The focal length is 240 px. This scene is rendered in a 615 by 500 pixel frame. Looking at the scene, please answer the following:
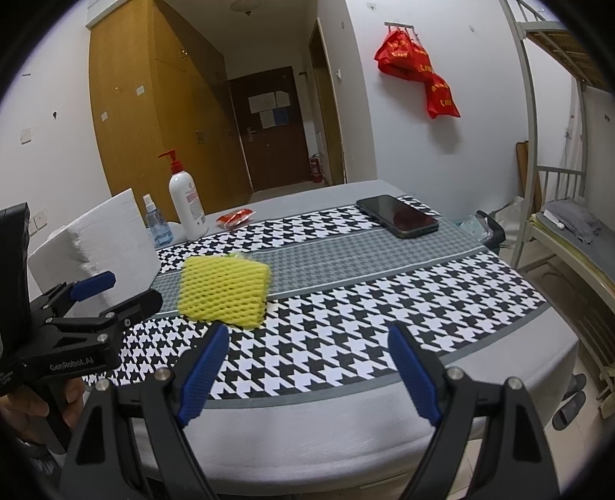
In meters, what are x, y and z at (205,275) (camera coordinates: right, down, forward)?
(-0.115, 0.015, 0.246)

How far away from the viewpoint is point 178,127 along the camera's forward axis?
1.35 metres

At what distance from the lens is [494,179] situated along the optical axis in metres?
1.32

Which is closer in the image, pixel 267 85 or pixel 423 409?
pixel 423 409

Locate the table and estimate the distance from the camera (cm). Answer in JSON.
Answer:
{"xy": [346, 435], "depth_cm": 12.3}

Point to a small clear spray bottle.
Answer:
[156,223]

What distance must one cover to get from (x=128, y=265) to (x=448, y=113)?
1612mm

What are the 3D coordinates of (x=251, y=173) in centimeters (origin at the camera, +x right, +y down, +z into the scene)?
(-95.4, -149.7, 371.0)

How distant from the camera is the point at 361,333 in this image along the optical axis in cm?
19.6

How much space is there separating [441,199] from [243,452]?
5.589 feet

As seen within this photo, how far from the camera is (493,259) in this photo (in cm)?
23.6

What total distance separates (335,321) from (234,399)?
115mm

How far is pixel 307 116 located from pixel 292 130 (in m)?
0.34

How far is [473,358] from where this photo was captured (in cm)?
14.4

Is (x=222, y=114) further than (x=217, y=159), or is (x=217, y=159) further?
(x=222, y=114)

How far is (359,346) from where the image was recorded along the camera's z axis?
0.608 feet

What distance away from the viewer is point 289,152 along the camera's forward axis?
3.59m

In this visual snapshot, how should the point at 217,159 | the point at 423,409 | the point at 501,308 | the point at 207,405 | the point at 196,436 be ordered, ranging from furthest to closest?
the point at 217,159, the point at 501,308, the point at 207,405, the point at 196,436, the point at 423,409

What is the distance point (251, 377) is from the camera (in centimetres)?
17.4
